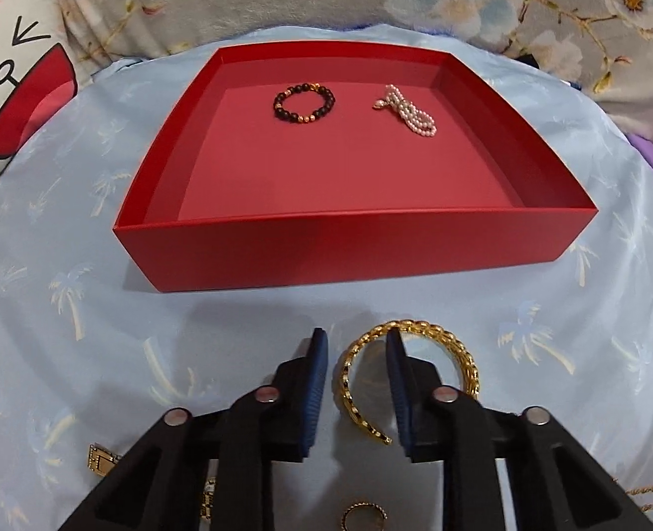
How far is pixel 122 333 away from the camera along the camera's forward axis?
126mm

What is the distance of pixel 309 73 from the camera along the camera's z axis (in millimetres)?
266

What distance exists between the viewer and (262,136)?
0.713ft

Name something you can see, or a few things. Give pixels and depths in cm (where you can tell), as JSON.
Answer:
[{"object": "shallow red cardboard tray", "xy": [355, 247], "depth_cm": 12.5}, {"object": "small gold hoop", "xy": [363, 521]}, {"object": "dark beaded bracelet", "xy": [304, 103]}, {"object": "pale blue palm-print bedsheet", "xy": [81, 342]}, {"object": "open gold chain-link cuff bangle", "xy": [462, 357]}, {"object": "pink pearl strand", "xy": [408, 111]}]

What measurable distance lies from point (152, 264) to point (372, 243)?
97 millimetres

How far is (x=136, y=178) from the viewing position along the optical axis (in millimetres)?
118

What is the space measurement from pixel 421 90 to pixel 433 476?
0.337m

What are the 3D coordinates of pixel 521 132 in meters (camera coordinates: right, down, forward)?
(0.141, -0.097, 0.177)

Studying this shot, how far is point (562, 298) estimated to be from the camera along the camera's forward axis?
0.474 feet

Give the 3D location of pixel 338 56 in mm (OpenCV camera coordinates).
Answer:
(8, -207, 254)

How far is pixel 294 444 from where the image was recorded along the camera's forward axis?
2.61 inches

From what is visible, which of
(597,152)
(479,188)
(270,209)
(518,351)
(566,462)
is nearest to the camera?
(566,462)

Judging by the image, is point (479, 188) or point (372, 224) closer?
point (372, 224)

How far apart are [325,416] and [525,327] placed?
0.111m

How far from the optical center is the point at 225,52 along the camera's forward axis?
235mm

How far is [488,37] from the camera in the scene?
13.07 inches

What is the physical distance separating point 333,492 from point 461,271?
12.6 centimetres

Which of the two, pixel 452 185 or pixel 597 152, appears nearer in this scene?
pixel 452 185
